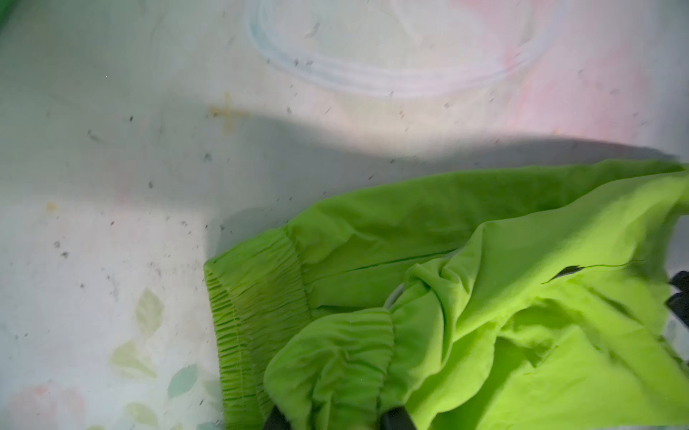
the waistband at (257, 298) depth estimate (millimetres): 167
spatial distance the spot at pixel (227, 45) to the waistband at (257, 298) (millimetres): 153
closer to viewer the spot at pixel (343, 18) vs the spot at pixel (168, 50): spot at pixel (168, 50)
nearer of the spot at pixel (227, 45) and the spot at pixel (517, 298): spot at pixel (227, 45)
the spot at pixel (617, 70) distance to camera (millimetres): 249
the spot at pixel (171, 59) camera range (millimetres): 143
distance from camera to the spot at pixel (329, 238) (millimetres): 183
